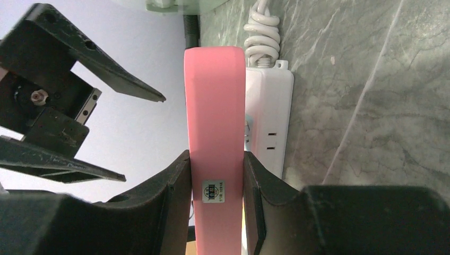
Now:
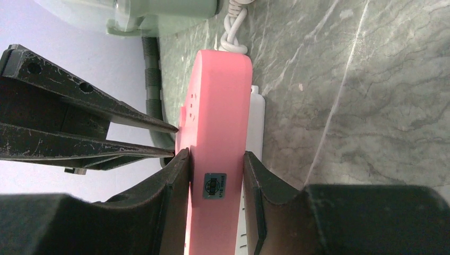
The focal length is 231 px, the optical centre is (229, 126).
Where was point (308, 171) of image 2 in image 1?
[333, 156]
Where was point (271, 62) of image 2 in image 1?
[303, 33]
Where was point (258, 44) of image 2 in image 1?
[291, 14]
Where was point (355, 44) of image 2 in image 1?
[402, 3]
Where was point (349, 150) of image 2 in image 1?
[383, 134]
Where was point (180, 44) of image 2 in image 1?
[217, 21]
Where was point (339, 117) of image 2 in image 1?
[374, 94]
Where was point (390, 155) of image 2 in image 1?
[434, 142]
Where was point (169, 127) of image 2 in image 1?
moved
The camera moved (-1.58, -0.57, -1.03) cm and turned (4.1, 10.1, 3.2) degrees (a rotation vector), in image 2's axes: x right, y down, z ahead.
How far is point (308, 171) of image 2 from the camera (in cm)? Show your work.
In image 1: (333, 156)
Lens distortion: small
Without the rotation = (333, 156) rotated by (-4.1, -10.1, -3.2) degrees = (290, 166)
Parallax in x = 290 − 308 = -18 px
Pixels from centre = 290 − 229 = 61 px
Depth = (focal length × move right − pixels from centre × move ahead) / parallax = (231 × (-1.58) − 61 × (-1.03)) / (-18) = (-364.98 − (-62.83)) / (-18) = -302.15 / (-18) = 16.8 cm
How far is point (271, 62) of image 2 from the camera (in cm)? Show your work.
In image 1: (303, 33)
Lens distortion: small
Without the rotation = (303, 33) rotated by (-4.1, -10.1, -3.2) degrees = (254, 52)
Parallax in x = 254 − 271 = -17 px
Pixels from centre = 254 − 229 = 25 px
Depth = (focal length × move right − pixels from centre × move ahead) / parallax = (231 × (-1.58) − 25 × (-1.03)) / (-17) = (-364.98 − (-25.75)) / (-17) = -339.23 / (-17) = 20.0 cm
